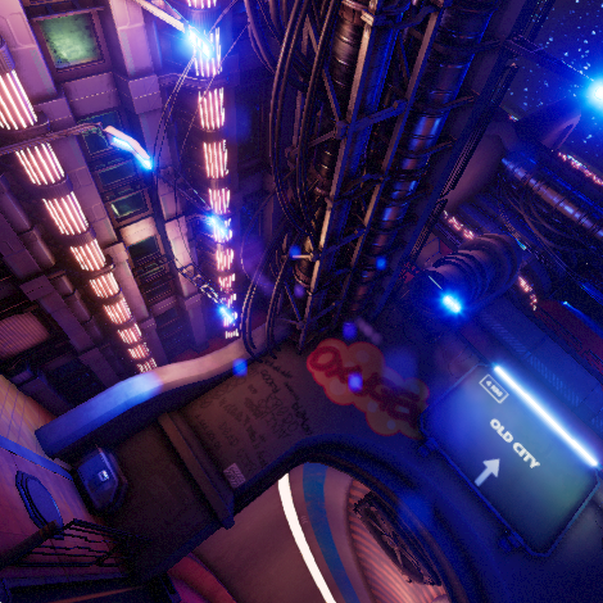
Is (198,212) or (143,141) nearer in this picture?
(143,141)

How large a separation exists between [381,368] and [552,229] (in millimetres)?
28114

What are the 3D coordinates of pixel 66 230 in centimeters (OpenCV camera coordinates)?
(-658, -200, 1190)

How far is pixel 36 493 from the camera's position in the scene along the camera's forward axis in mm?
11274

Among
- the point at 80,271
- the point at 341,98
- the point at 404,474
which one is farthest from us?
the point at 404,474

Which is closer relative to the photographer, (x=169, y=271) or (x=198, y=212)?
(x=198, y=212)

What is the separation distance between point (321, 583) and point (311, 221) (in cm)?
4066

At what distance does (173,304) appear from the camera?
19391 mm

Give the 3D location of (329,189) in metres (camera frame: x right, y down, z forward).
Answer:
(0.88, -3.44, 12.63)

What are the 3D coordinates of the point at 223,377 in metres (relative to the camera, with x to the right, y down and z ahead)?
(-3.72, 3.71, 20.10)

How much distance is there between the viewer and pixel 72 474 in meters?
15.8

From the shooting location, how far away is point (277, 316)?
21011mm

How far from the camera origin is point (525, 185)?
135 ft

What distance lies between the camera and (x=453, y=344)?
22448mm

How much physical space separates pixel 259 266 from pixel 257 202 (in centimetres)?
518

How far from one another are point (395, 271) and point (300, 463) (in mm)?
12240

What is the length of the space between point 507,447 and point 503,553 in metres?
4.57

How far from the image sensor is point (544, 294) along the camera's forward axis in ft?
131

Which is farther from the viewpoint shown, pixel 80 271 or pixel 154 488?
pixel 154 488

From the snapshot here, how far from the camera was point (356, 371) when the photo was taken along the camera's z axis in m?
21.4

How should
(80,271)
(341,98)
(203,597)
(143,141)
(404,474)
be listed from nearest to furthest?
(341,98) → (143,141) → (80,271) → (404,474) → (203,597)

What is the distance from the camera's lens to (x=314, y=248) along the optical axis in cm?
1441

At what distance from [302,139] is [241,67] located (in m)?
4.36
